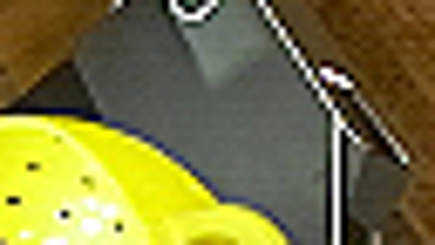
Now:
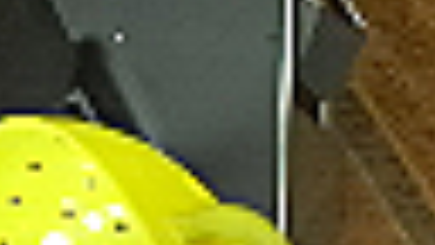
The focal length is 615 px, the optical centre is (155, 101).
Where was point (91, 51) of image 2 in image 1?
hidden
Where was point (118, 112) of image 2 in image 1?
hidden
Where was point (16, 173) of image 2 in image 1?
moved
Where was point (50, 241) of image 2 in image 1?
moved
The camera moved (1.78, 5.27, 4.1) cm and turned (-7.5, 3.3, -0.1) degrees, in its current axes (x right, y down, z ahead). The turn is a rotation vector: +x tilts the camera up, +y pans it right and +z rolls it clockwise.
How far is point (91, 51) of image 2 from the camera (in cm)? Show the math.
Same point in image 1: hidden, so can't triangulate
Depth by eye: about 61.8 cm
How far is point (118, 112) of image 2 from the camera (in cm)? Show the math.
Same point in image 1: hidden, so can't triangulate
Depth by eye: about 58.6 cm
